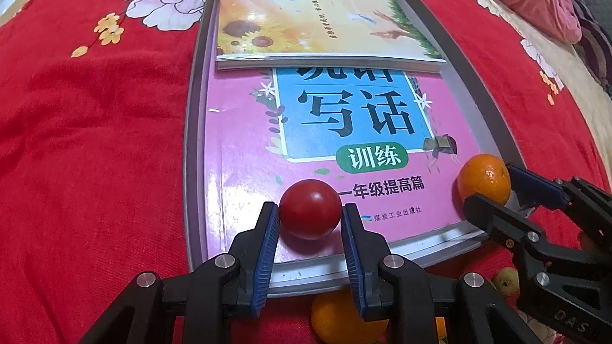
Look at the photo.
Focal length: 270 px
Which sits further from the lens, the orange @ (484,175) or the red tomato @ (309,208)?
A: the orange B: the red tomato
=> A
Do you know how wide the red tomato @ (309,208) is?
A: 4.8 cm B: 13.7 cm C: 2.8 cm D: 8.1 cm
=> C
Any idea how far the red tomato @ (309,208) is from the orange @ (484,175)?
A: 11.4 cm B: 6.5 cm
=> A
